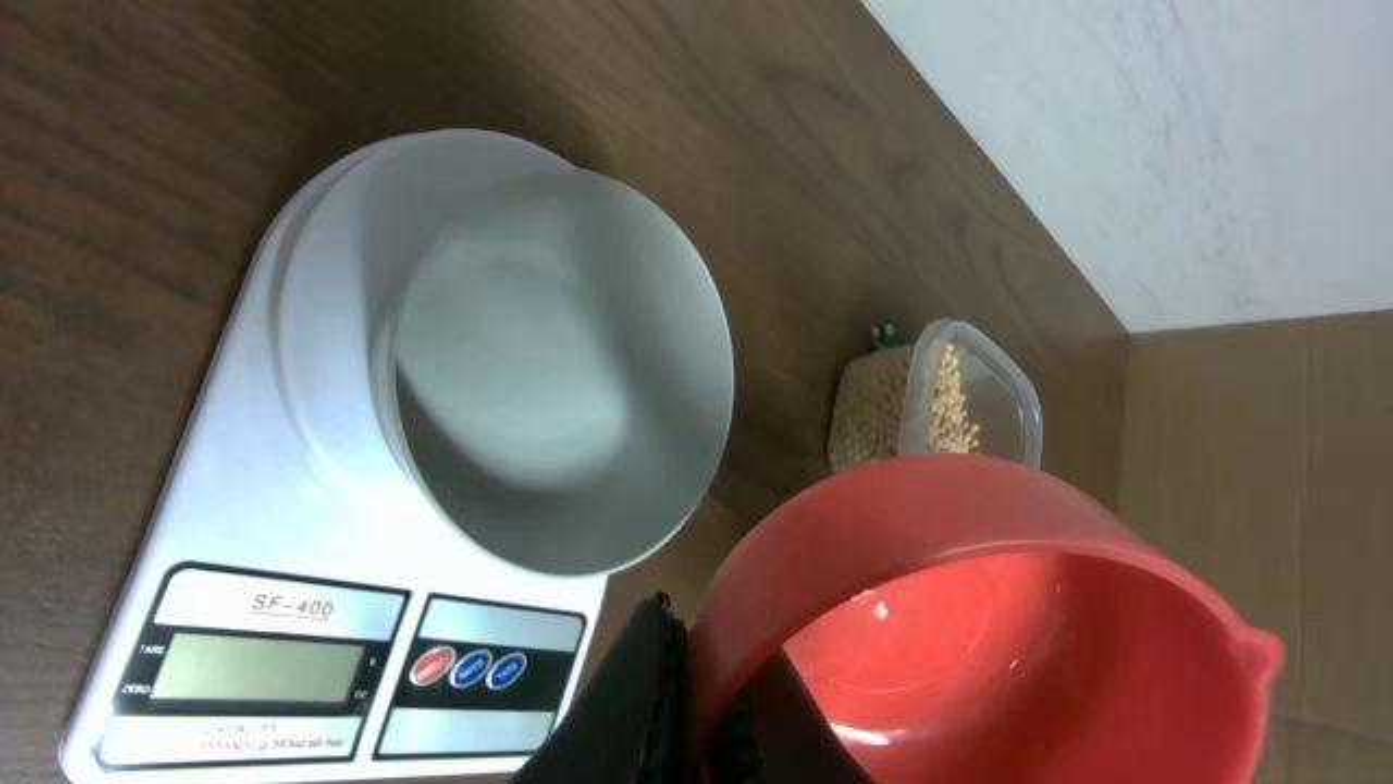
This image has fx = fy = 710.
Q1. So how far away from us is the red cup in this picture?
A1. 101 millimetres

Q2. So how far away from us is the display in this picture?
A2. 196 millimetres

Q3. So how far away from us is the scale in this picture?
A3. 216 millimetres

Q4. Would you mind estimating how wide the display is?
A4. 18 millimetres

